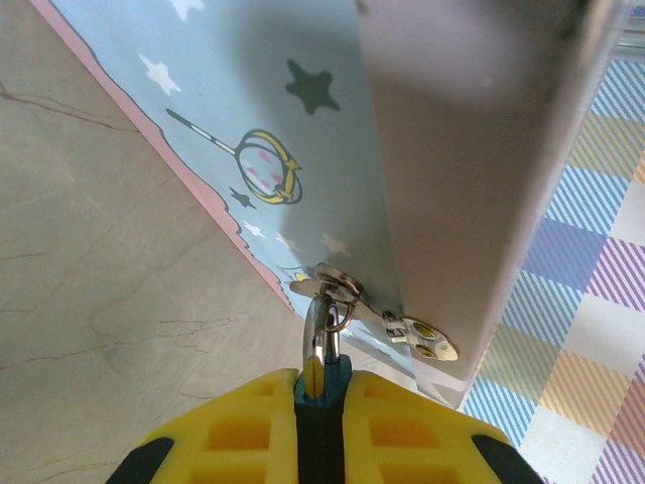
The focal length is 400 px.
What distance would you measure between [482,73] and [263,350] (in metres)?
0.146

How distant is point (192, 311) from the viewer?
4.61 inches

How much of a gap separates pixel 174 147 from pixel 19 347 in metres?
0.050

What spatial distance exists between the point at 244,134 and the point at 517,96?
4.0 centimetres

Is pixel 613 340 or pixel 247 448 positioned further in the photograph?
pixel 613 340

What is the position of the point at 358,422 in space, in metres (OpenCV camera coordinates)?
(0.007, 0.030, 0.067)

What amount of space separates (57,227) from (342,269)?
0.057 metres

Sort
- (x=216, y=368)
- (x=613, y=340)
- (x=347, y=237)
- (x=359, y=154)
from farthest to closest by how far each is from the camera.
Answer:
(x=613, y=340) → (x=216, y=368) → (x=347, y=237) → (x=359, y=154)

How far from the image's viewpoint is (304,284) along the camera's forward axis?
106 millimetres

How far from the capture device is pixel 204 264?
114 millimetres

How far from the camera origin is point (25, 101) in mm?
64

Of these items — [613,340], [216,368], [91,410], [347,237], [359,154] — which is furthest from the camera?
[613,340]

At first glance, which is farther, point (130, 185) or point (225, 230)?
point (225, 230)

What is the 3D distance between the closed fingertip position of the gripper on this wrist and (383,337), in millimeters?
28

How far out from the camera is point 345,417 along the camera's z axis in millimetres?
70

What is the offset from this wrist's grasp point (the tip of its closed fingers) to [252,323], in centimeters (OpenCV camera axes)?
(-2.5, -0.6, 5.5)

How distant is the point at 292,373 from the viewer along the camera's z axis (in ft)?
0.287

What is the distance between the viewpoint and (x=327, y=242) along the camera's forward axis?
0.078 meters

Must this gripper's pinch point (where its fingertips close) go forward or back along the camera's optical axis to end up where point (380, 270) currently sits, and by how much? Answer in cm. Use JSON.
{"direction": "back", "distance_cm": 1.8}

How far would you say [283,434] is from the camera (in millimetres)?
64

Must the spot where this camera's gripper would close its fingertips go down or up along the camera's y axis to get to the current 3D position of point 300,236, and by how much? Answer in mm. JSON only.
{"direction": "up", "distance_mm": 37}

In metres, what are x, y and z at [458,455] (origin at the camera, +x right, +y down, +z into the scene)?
(0.021, 0.031, 0.058)

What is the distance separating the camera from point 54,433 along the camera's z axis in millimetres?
91

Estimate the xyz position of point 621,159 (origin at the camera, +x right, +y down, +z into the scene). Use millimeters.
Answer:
(453, -124, 582)

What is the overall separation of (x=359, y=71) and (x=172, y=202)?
0.229 ft

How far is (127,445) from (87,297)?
2.14 inches

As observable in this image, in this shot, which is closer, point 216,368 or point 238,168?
point 238,168
